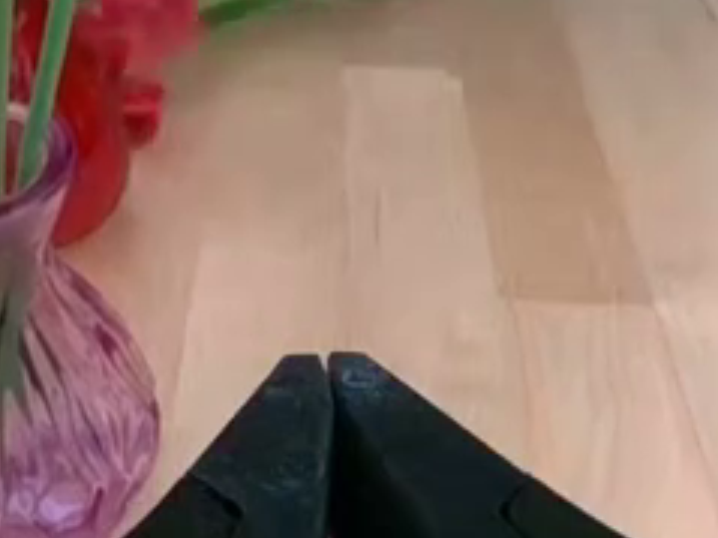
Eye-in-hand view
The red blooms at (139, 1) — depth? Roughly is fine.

approximately 12 inches

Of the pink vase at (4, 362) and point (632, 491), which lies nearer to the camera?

the pink vase at (4, 362)

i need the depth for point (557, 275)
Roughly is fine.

approximately 13 inches

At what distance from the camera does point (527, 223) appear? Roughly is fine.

approximately 14 inches

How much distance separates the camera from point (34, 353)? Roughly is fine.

approximately 8 inches

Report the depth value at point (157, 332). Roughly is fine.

approximately 12 inches

